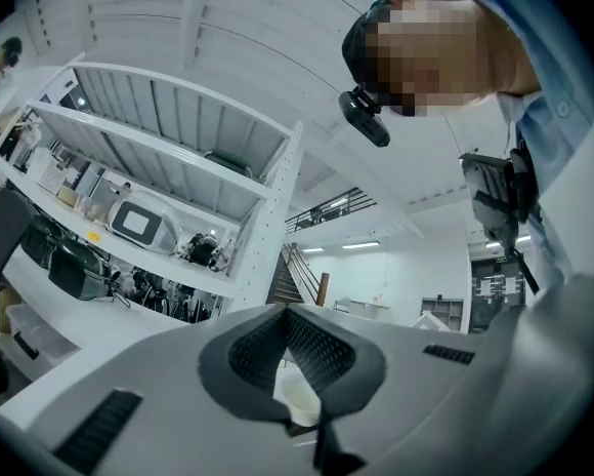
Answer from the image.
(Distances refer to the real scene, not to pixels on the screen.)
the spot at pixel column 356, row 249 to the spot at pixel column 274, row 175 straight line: 174.8 in
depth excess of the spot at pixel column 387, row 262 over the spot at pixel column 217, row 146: 110.3 in
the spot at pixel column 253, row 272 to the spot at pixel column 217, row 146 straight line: 38.1 in
